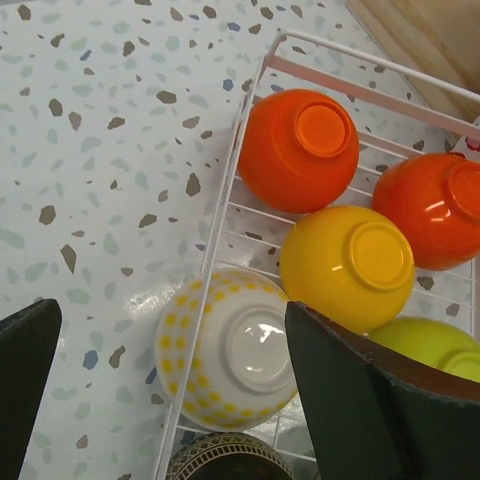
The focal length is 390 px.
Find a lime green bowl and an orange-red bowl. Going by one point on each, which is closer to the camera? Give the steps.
Lime green bowl: pixel (434, 344), depth ≈ 28.3 cm
Orange-red bowl: pixel (443, 199), depth ≈ 31.6 cm
Comparison: 28.3 < 31.6
Closer: lime green bowl
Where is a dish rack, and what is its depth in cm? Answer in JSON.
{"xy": [248, 232], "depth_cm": 38.4}
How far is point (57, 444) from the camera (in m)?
0.307
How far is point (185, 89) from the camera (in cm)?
41.5
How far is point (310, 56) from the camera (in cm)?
45.7
